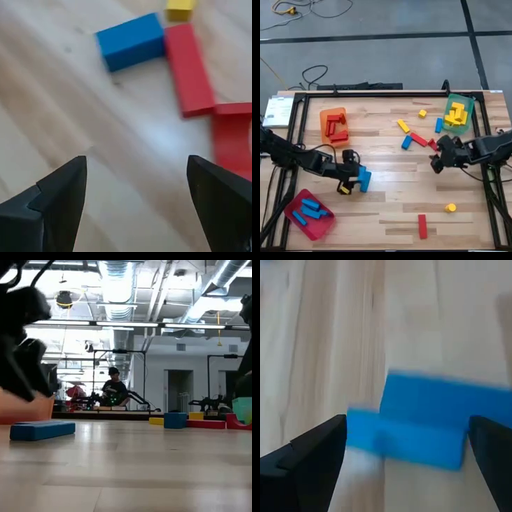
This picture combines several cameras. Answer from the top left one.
object width the blue brick at pixel (131, 40)	3.9 cm
max dimension of the blue brick at pixel (131, 40)	5.9 cm
the red bar at pixel (188, 68) observed depth	20.2 cm
farther of the blue brick at pixel (131, 40) and the red arch at pixel (235, 138)	The blue brick
